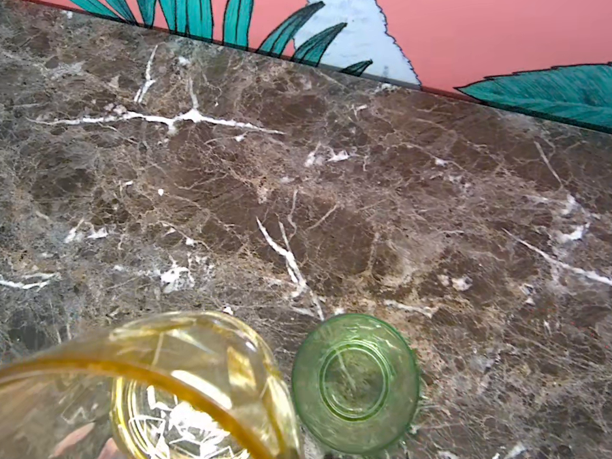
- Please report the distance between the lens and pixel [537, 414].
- about 35.3 centimetres
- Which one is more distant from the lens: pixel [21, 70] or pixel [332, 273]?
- pixel [21, 70]
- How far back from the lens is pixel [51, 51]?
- about 51.0 centimetres
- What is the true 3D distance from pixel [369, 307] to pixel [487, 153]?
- about 17.8 centimetres
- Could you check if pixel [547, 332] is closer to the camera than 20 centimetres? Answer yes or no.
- no
